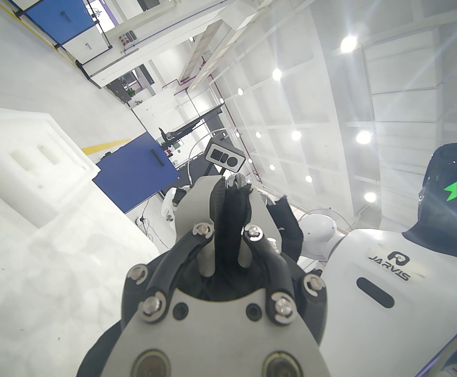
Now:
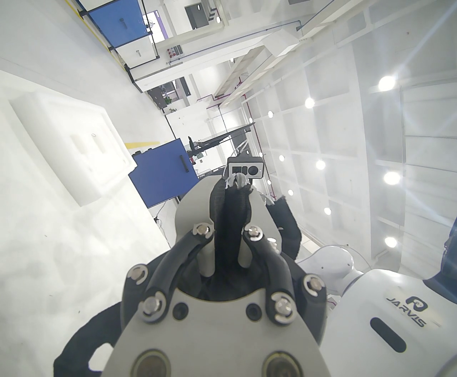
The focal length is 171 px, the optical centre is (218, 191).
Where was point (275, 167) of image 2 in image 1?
[253, 145]
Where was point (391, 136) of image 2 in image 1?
[358, 96]
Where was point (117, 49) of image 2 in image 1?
[64, 46]
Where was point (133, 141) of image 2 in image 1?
[101, 142]
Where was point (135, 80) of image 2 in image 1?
[91, 76]
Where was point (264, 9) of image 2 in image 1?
out of view
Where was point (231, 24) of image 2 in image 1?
[183, 0]
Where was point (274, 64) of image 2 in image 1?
[235, 38]
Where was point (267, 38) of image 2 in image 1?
[224, 11]
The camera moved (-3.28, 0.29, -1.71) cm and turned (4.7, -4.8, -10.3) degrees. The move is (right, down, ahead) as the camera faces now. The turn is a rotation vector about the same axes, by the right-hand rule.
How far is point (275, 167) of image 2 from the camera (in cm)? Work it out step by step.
Match in image 1: (253, 145)
Lens distortion: small
Without the rotation = (253, 145) rotated by (-4.7, 4.8, 10.3) degrees = (274, 167)
Shift in x = 274 − 275 = -1 px, too small to triangulate
Estimated depth ≈ 635.9 cm
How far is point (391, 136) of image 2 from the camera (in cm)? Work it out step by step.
Match in image 1: (358, 96)
Lens distortion: too large to triangulate
Estimated depth ≈ 255.6 cm
